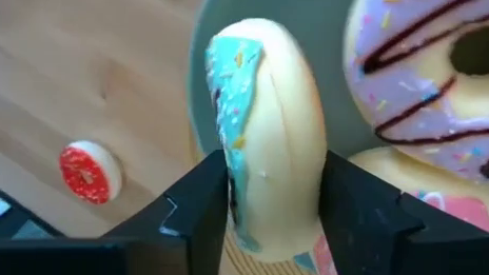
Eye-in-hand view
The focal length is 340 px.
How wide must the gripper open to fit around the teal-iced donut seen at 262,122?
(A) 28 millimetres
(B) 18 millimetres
(A)
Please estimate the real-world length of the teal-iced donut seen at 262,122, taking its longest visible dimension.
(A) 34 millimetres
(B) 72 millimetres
(B)
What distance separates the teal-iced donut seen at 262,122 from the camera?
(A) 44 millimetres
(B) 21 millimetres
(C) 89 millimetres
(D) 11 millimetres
(C)
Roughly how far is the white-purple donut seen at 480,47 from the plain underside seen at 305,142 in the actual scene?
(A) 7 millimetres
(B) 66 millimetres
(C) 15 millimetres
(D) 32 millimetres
(B)
